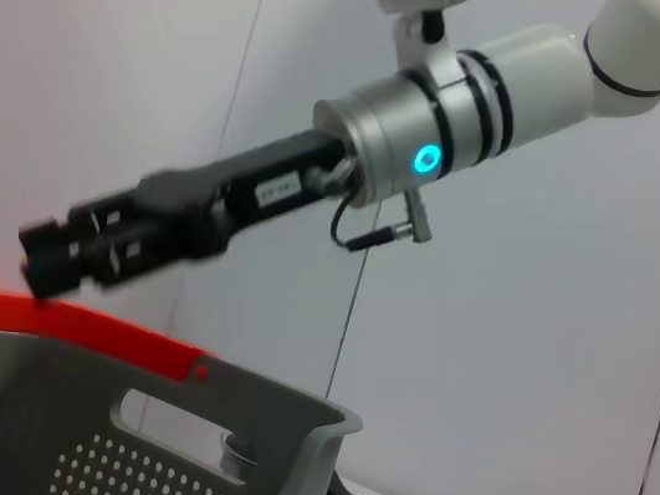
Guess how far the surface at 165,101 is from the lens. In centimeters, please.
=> 57.3 centimeters
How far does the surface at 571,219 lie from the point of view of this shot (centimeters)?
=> 87.5 centimeters
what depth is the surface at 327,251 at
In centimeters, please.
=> 86.3 centimeters
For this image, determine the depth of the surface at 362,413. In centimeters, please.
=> 95.6 centimeters
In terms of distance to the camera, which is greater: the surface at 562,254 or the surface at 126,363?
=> The surface at 562,254
